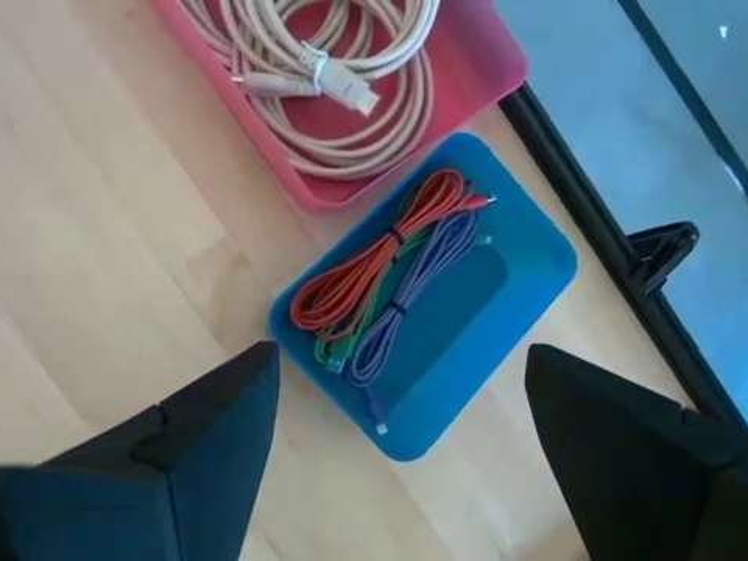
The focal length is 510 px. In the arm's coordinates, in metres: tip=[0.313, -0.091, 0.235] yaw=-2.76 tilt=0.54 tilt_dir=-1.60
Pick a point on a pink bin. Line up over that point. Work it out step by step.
Pink bin: at (476, 53)
Going straight down, the gripper lands at: (293, 353)
Gap right in the image ≈ 0.130 m
Gap up in the image ≈ 0.226 m
Image right, in the arm's axes = (cos(yaw), sin(yaw)) = (cos(-2.76), sin(-2.76)) = (-0.928, -0.372)
Image up, in the arm's axes = (-sin(yaw), cos(yaw)) = (0.372, -0.928)
Move = gap right * image right + gap up * image up = 0.130 * (-0.928, -0.372) + 0.226 * (0.372, -0.928) = (-0.037, -0.258) m
Goal = tip + move = (0.313, -0.091) + (-0.037, -0.258) = (0.276, -0.349) m
Length of the move = sqrt((-0.037)^2 + (-0.258)^2) = 0.261 m
Lined up already (within 0.02 m)? 0.261 >= 0.02, so no
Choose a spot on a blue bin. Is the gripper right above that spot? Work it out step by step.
Blue bin: at (485, 301)
Going straight down, the gripper lands at: (293, 353)
Gap right in the image ≈ 0.148 m
Gap up in the image ≈ 0.040 m
Image right, in the arm's axes = (cos(yaw), sin(yaw)) = (cos(-2.76), sin(-2.76)) = (-0.928, -0.372)
Image up, in the arm's axes = (-sin(yaw), cos(yaw)) = (0.372, -0.928)
Move = gap right * image right + gap up * image up = 0.148 * (-0.928, -0.372) + 0.040 * (0.372, -0.928) = (-0.122, -0.092) m
Goal = tip + move = (0.313, -0.091) + (-0.122, -0.092) = (0.191, -0.183) m
Length of the move = sqrt((-0.122)^2 + (-0.092)^2) = 0.153 m
Lined up (within 0.02 m)? 0.153 >= 0.02, so no
